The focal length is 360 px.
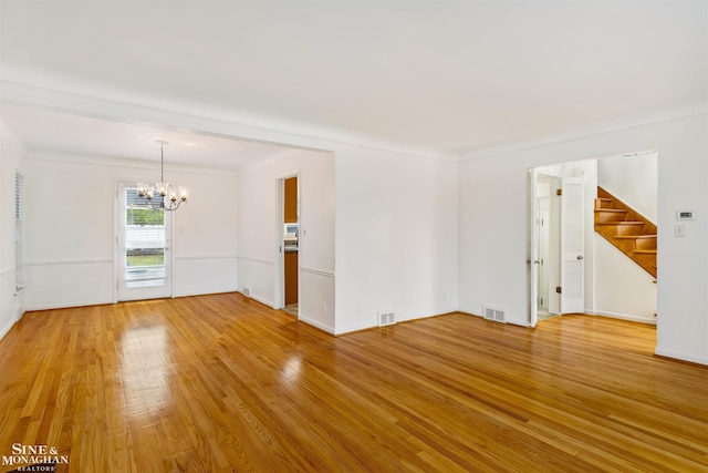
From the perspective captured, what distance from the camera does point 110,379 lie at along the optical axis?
10.7 feet

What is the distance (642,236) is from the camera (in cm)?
553

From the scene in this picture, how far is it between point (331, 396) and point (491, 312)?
3.33m

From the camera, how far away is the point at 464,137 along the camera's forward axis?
487cm

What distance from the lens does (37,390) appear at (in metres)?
3.02

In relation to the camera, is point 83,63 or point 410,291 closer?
point 83,63

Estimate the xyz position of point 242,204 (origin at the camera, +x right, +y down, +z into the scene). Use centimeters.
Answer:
(-230, -66, 751)

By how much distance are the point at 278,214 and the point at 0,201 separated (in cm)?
342

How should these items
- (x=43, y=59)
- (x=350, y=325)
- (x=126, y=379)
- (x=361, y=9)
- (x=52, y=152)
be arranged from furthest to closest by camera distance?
(x=52, y=152) → (x=350, y=325) → (x=126, y=379) → (x=43, y=59) → (x=361, y=9)

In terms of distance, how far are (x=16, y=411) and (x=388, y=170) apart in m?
4.47

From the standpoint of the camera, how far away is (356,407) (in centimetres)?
278

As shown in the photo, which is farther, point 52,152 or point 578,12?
point 52,152

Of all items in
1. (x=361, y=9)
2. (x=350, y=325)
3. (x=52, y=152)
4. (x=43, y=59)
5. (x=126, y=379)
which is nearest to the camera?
(x=361, y=9)

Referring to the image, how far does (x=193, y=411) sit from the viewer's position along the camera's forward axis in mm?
2703

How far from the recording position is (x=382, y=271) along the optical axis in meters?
5.08

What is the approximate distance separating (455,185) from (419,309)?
2091mm

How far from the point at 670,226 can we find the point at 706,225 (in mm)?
268

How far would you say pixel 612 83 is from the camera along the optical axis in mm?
3070

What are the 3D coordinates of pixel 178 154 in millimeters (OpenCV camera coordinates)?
(-2904, -1356, 6008)

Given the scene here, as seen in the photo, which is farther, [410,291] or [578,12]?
[410,291]

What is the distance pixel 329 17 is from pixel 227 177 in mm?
6066

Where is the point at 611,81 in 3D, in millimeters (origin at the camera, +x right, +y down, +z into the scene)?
(2144, -1291, 3023)

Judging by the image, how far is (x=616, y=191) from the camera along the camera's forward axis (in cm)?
612
